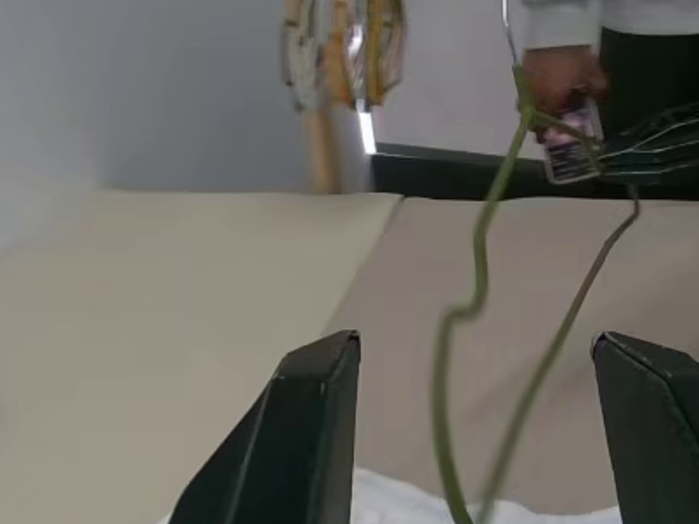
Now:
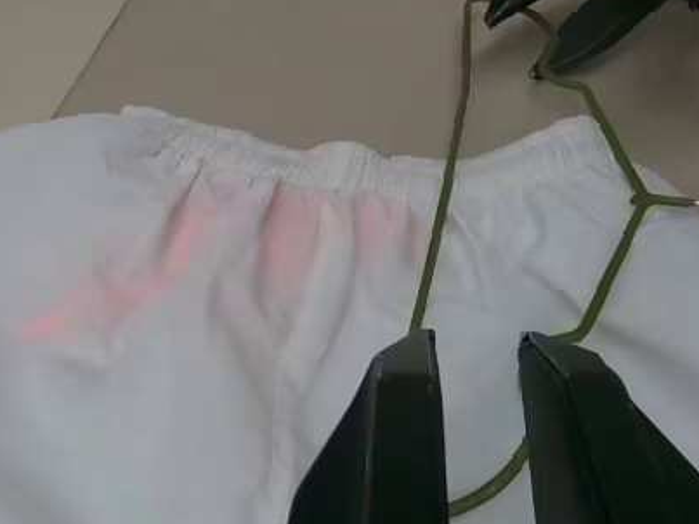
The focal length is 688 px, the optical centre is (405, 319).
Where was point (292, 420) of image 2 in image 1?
out of view
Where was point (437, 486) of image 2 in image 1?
on the gripper
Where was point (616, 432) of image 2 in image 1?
on the gripper
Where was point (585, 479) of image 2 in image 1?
on the gripper
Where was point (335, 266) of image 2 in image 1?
out of view
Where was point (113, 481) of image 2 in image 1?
out of view
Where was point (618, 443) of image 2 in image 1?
on the gripper
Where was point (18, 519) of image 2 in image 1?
out of view
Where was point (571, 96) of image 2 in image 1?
hidden
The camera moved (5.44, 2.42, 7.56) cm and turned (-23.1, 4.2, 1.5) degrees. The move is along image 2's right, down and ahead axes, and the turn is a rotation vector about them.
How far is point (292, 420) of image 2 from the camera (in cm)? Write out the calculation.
Match in image 1: out of view, so can't triangulate
Depth by eye ≈ 25.5 cm
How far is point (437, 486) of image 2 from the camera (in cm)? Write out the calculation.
Match in image 1: it moves with the camera, so can't triangulate
Depth by eye ≈ 6.8 cm
